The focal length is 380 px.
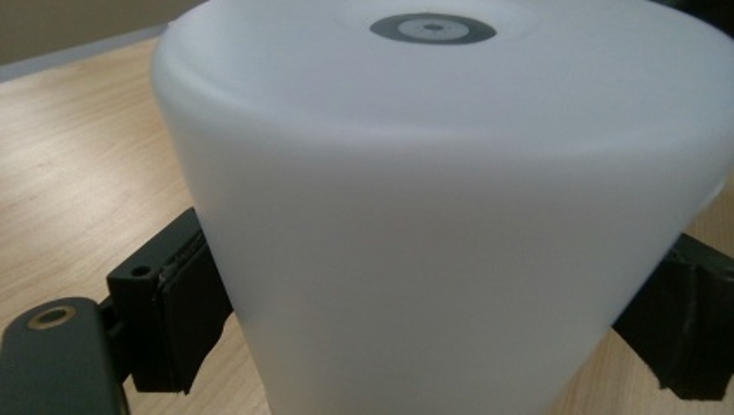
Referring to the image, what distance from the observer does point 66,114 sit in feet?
1.01

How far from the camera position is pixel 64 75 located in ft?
1.19

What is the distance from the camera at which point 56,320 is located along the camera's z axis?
0.209 ft

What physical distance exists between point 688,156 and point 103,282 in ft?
0.74

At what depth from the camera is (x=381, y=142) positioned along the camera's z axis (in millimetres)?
39

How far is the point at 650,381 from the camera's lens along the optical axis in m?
0.15

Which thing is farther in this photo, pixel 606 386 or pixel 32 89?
pixel 32 89

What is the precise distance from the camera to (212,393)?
149mm

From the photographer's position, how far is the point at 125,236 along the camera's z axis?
209 mm

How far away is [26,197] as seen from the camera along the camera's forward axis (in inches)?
9.08

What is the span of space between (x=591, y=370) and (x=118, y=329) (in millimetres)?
174

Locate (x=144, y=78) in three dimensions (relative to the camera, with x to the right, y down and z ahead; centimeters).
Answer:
(-21.6, -12.6, 36.2)

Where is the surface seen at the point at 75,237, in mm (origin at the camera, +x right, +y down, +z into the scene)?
(-163, 17, 208)

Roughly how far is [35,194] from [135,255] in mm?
231

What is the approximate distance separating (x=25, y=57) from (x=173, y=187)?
1394 mm

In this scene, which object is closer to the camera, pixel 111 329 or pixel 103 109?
pixel 111 329

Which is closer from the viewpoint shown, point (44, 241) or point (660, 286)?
point (660, 286)
